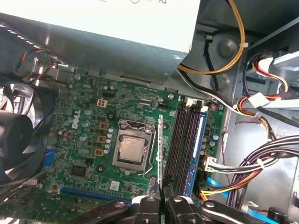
the spot at column 13, row 198 range from camera (centimetres): 21.0
distance camera to the spot at column 279, row 178 (centimetres): 29.2
the spot at column 37, row 104 camera distance (centimetres): 19.1
sensor-to-motherboard at column 89, row 140 distance (centimetres): 25.8
depth excess of the spot at column 254, row 187 over the spot at column 60, row 204 (centimetres): 7.2
depth at the spot at column 41, row 23 (centimetres): 11.8
the spot at column 227, row 145–the motherboard at column 89, row 140 distance (centimetres): 20.5
the spot at column 227, row 145 depth (centimetres): 28.1
